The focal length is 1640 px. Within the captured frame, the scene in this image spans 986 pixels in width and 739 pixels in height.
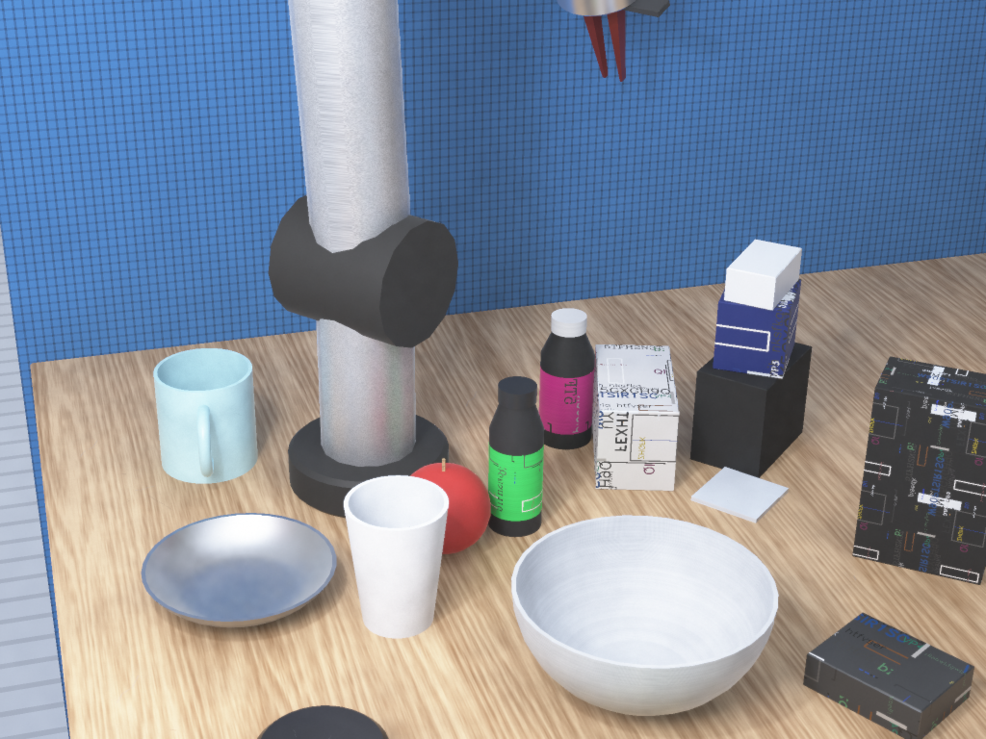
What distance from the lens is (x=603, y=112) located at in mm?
1599

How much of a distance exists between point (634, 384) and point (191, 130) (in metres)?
0.47

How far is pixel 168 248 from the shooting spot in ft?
5.03

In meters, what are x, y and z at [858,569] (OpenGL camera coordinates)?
(0.279, -0.153, -1.252)

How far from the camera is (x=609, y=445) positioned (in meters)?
1.33

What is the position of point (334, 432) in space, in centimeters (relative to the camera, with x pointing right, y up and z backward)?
(-12.6, -5.0, -130.7)

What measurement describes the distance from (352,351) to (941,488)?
0.46 metres

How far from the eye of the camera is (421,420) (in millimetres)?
1381

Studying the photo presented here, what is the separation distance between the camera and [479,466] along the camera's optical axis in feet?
4.54

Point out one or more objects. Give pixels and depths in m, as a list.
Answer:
- box (763, 274): 1.309 m

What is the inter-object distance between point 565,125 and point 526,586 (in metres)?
0.61

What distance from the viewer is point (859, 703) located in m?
1.09

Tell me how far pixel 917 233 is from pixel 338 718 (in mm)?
995

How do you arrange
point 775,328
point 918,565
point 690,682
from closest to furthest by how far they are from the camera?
point 690,682 → point 918,565 → point 775,328

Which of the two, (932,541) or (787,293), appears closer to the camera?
(932,541)

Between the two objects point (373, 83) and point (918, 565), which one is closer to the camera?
point (373, 83)

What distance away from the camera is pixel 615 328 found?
1626mm

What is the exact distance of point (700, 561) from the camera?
3.831ft
